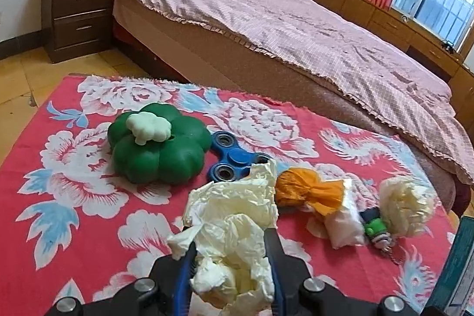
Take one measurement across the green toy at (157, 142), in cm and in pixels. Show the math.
Real size ≈ 9.3 cm
Endpoints: (108, 142), (210, 144)
Size in the image = √((210 - 108)² + (144 - 142)²) = 102 px
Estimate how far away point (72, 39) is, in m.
1.218
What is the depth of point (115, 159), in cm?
20.4
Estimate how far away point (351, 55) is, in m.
0.949
